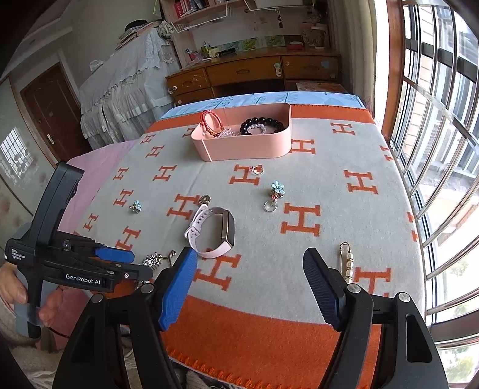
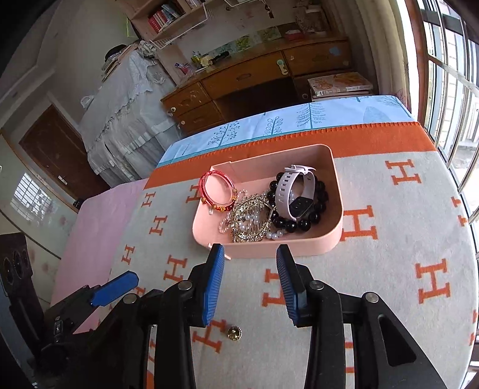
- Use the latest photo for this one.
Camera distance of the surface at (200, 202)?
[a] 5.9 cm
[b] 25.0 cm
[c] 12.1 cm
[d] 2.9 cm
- [b]
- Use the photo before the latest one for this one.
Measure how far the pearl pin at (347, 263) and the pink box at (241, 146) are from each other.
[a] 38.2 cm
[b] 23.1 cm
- [b]
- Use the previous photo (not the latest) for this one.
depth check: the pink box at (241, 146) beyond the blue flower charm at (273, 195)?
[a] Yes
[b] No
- [a]
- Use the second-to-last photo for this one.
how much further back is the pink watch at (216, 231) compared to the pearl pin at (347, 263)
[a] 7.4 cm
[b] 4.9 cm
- [a]
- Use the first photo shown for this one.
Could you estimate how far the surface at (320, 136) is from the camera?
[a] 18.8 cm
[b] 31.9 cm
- [b]
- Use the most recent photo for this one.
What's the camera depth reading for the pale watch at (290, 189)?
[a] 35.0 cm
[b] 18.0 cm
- [b]
